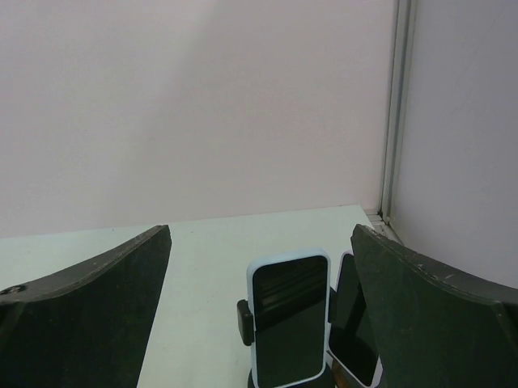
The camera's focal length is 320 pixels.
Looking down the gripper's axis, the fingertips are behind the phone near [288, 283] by one inch.
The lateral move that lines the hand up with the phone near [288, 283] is one inch right.
